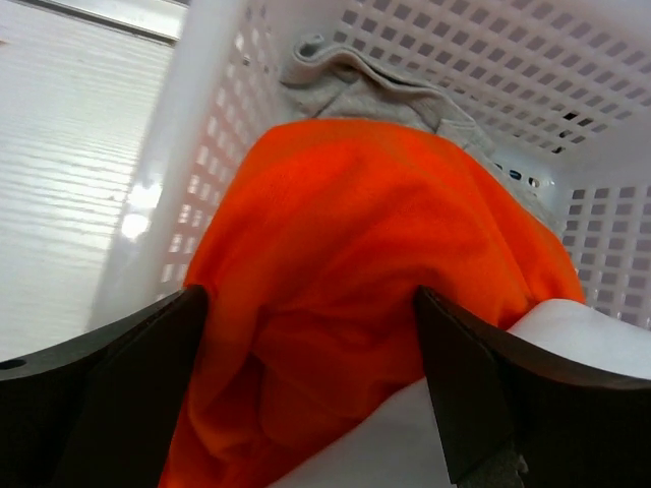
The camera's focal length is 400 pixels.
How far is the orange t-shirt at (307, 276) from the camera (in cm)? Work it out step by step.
Actual span ~ 10.2 cm
Endpoints: (242, 164), (381, 402)
Span in the image = sqrt((381 - 242)**2 + (402 - 164)**2) = 276 px
Depth = focal length * actual span / span in the image = 400 * 10.2 / 276 = 14.8 cm
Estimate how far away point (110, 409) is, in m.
0.085
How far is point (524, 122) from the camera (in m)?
0.232
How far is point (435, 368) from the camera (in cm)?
12.3
